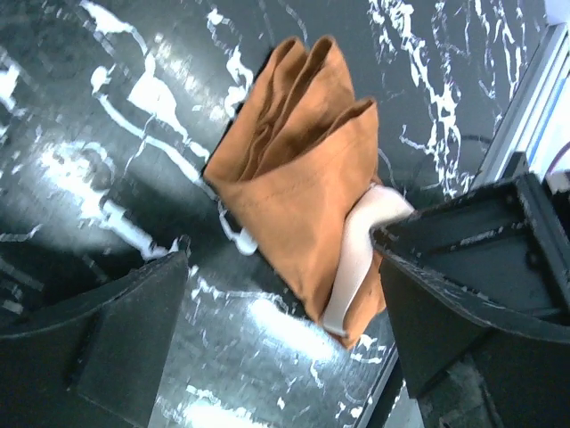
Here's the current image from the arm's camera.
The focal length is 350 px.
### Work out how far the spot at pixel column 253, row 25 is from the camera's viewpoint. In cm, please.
16.0 centimetres

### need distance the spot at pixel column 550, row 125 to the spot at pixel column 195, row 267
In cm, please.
53.8 centimetres

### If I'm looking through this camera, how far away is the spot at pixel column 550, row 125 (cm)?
47.5 centimetres

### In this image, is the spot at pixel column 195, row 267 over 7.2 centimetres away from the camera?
Yes

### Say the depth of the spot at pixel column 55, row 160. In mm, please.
118 millimetres

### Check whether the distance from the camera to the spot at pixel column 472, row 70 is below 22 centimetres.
No

